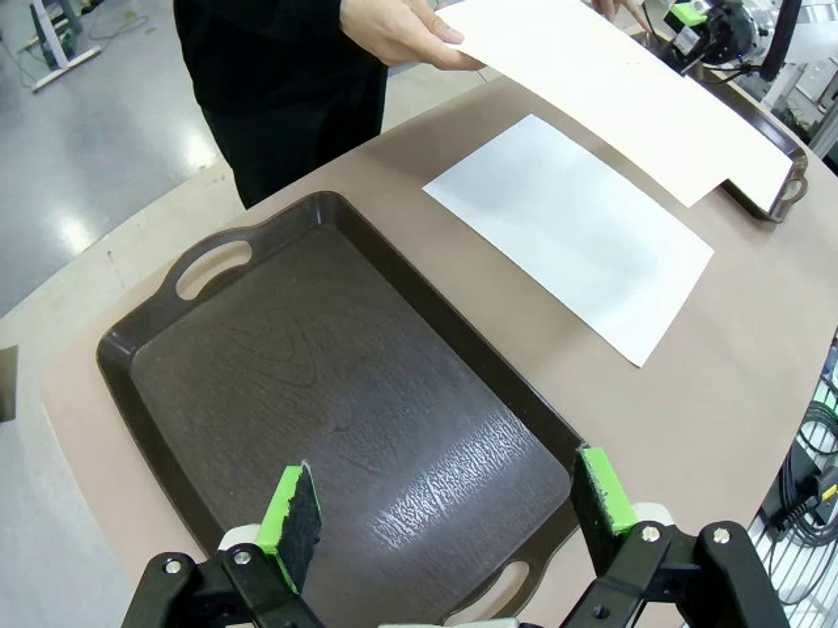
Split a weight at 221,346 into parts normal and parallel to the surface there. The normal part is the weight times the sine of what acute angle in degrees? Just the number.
90

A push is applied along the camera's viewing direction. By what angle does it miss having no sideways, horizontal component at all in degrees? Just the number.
27

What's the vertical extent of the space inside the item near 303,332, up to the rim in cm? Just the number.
2.0

